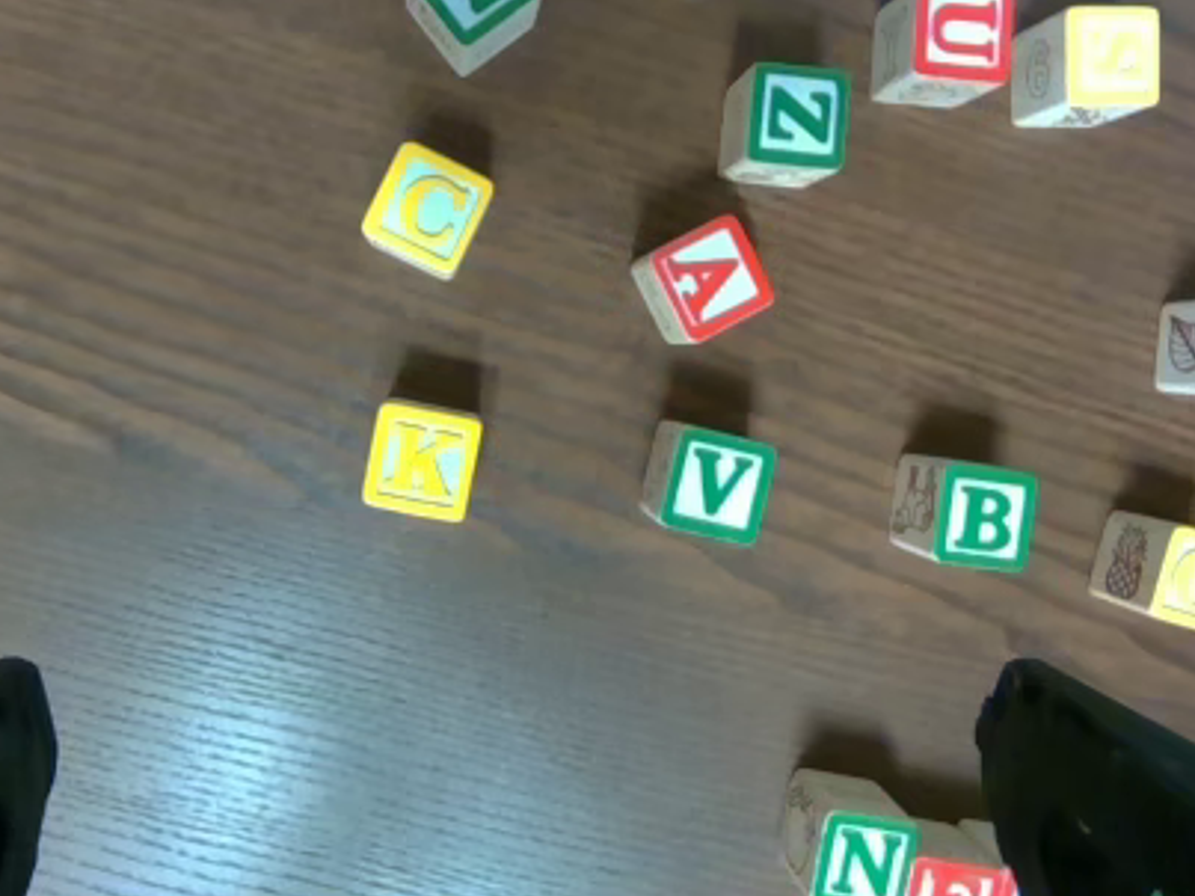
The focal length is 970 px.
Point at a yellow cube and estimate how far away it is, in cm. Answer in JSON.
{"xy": [431, 197], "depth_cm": 27.6}
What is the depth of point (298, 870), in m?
0.308
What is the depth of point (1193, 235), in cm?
32.5
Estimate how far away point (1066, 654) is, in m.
0.325
